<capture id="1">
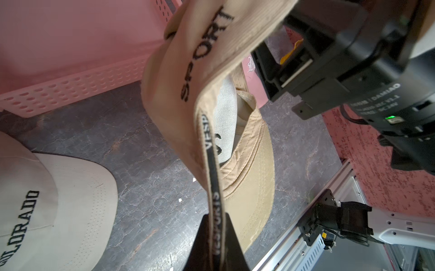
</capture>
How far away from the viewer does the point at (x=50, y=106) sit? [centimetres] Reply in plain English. Estimated at 24.6 cm.
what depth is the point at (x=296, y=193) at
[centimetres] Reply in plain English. Roughly 48.1 cm.
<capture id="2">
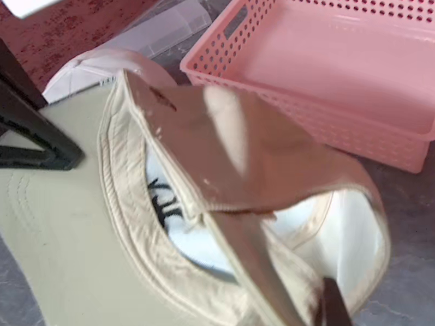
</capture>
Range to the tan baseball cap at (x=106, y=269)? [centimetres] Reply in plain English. Depth: 28.6 cm.
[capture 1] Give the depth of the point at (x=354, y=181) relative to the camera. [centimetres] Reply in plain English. Around 64.3 cm.
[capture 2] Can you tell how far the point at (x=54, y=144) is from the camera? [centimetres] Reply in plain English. Estimated at 24.6 cm.
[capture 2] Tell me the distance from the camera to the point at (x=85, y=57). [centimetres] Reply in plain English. I'd estimate 50.8 cm.
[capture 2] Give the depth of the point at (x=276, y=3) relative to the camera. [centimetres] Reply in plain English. That's 61.0 cm.
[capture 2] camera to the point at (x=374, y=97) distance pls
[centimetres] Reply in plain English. Maybe 46.1 cm.
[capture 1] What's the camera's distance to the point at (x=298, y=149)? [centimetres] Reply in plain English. 53.0 cm or so.
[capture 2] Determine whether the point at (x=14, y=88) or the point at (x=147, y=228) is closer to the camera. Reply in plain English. Closer: the point at (x=14, y=88)
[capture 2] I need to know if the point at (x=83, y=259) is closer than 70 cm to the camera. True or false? true
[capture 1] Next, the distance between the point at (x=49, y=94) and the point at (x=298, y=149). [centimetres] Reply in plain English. I'd say 62.1 cm.
